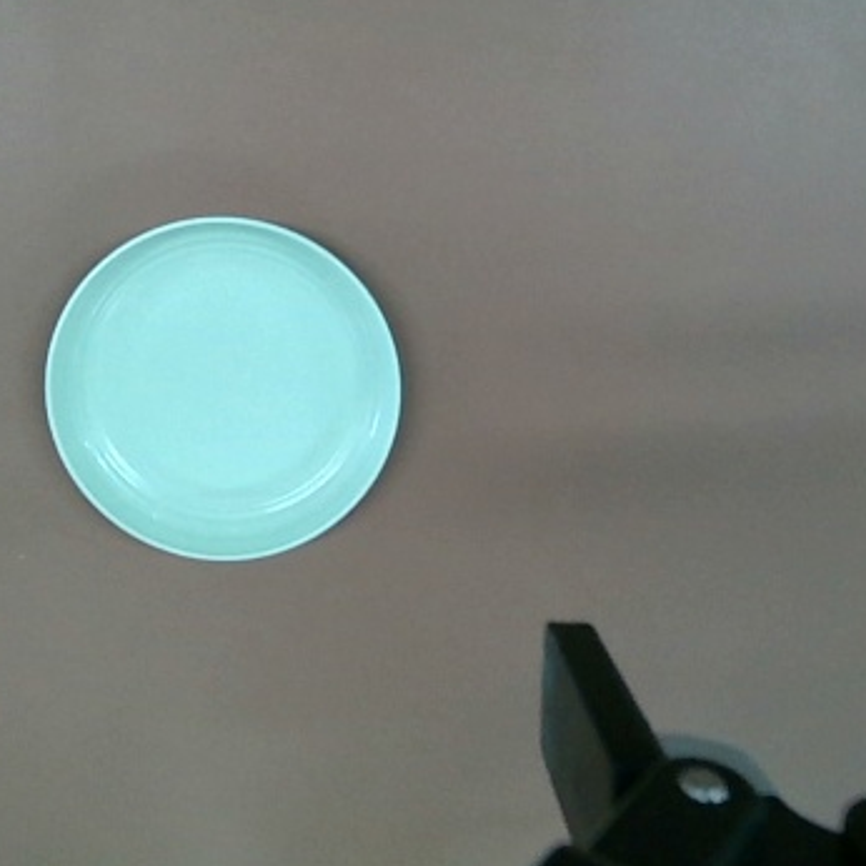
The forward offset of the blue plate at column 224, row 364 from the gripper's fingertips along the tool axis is 39.7 cm.
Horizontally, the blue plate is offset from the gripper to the left.
